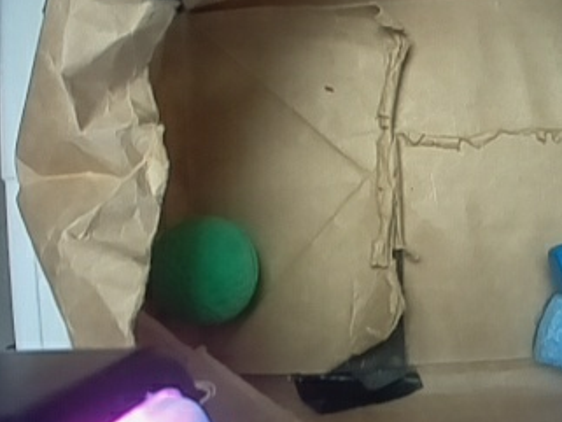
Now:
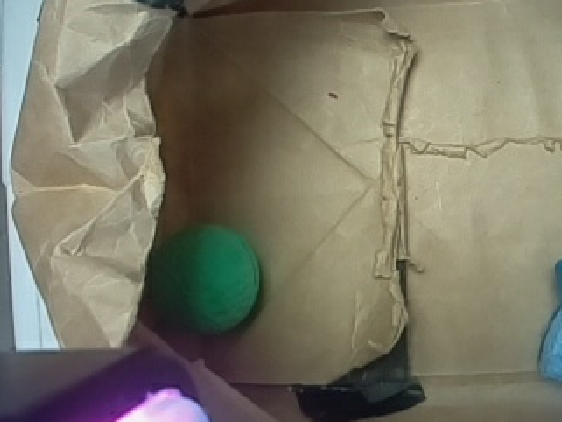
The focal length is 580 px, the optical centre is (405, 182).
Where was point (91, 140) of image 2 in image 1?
[97, 128]
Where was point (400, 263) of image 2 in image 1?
[396, 252]
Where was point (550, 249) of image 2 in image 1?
[543, 237]
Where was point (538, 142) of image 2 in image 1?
[530, 133]
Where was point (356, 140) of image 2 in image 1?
[352, 133]
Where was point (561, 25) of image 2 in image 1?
[551, 19]
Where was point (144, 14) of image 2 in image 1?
[148, 5]
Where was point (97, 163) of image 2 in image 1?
[102, 151]
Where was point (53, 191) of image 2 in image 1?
[58, 180]
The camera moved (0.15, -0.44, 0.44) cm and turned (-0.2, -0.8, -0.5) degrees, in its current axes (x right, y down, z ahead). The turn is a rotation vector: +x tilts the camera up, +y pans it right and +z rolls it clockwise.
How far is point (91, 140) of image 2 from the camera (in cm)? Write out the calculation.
Same point in image 1: (97, 128)
Lens distortion: too large to triangulate
Depth: about 13.6 cm
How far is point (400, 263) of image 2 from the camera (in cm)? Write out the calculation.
Same point in image 1: (396, 252)
Lens distortion: small
Without the rotation = (396, 252) rotated by (0.2, 0.8, 0.5) degrees = (403, 250)
Parallax in y = 250 - 263 = -13 px
Pixels from centre = 250 - 182 = 68 px
Depth = (focal length * move down - pixels from centre * move ahead) / parallax = (580 * (-0.44) - 68 * 0.44) / (-13) = (-255.2 - 29.92) / (-13) = -285.12 / (-13) = 21.9 cm
